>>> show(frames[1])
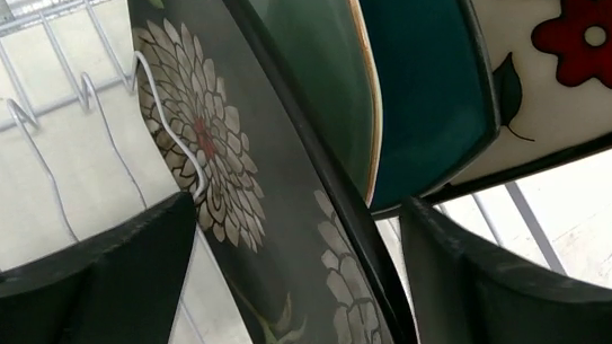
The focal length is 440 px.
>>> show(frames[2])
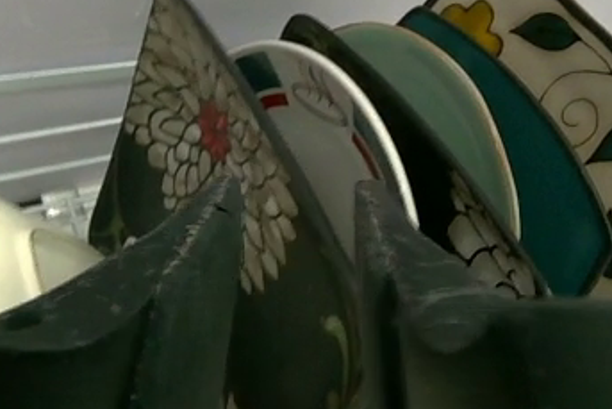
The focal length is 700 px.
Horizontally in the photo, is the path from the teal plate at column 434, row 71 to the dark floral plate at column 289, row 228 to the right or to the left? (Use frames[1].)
Left
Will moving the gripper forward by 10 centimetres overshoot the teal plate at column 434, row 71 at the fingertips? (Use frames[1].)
Yes
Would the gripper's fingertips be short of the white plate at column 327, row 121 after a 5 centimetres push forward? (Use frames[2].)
Yes
